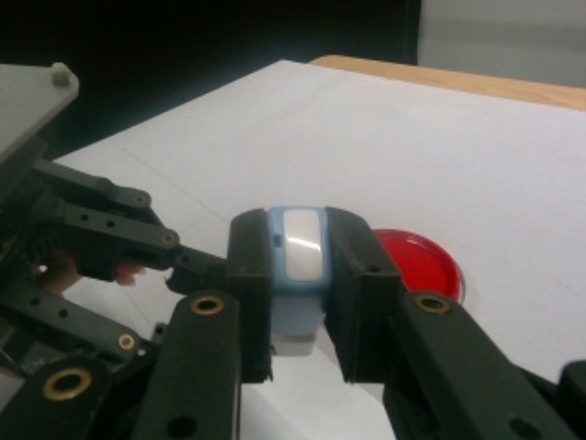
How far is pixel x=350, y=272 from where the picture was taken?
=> Around 7.7cm.
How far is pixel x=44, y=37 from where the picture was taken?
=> Around 56.5cm.
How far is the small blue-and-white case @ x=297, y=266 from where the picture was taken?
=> Around 8.8cm.
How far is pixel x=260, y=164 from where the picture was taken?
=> Around 37.5cm.
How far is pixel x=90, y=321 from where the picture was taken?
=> Around 12.9cm.
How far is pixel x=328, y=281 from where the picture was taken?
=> Around 8.8cm.
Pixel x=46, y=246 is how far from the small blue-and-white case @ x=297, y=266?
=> Around 11.4cm.
